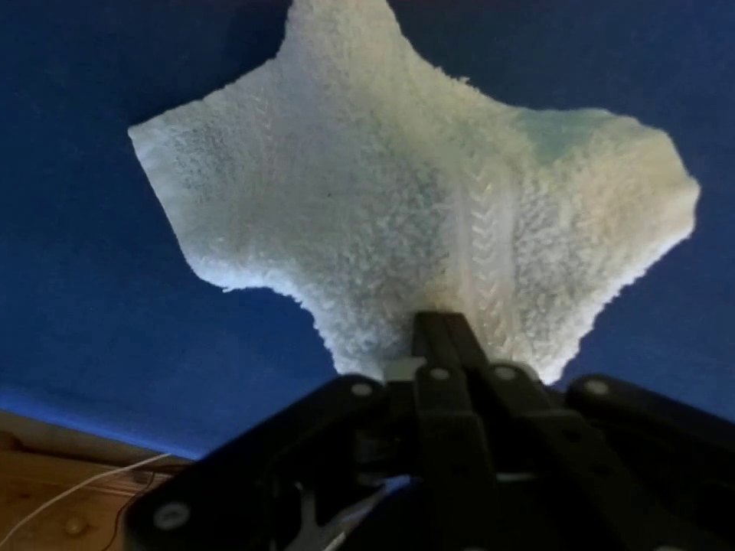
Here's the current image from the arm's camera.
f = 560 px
In the comparison between the surface at (431, 244) and the surface at (303, 350), the closer to the camera is the surface at (431, 244).
Along the camera's viewing axis, the surface at (518, 400) is twelve centimetres out.
The image puts the surface at (162, 119) at a depth of twenty-three centimetres.
The surface at (91, 291) lies at roughly twenty-six centimetres from the camera.
The image puts the surface at (625, 493) at a depth of eight centimetres.
